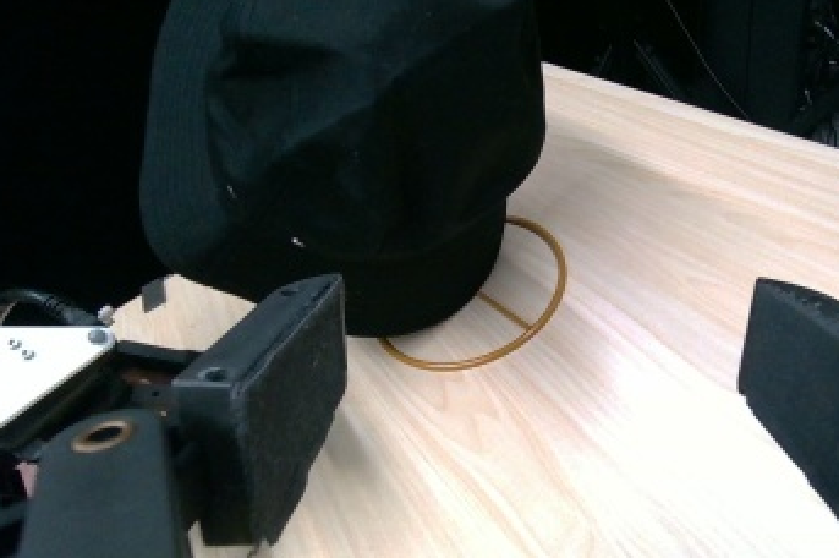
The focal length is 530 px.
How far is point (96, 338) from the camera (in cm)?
24.4
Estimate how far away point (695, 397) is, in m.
0.305
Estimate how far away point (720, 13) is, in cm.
126.6
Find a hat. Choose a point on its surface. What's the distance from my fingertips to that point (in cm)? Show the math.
Where the fingertips would meet: pixel (532, 295), depth ≈ 11.2 cm
Hat: pixel (346, 126), depth ≈ 22.7 cm
Ahead = object depth - fingertip depth = 22.7 - 11.2 = 11.5 cm
Right of the fingertips ≈ -7.1 cm
Down from the fingertips ≈ -6.5 cm
Distance = sqrt(ahead^2 + right^2 + down^2) = sqrt(11.5^2 + (-7.1)^2 + (-6.5)^2) = 15.0 cm
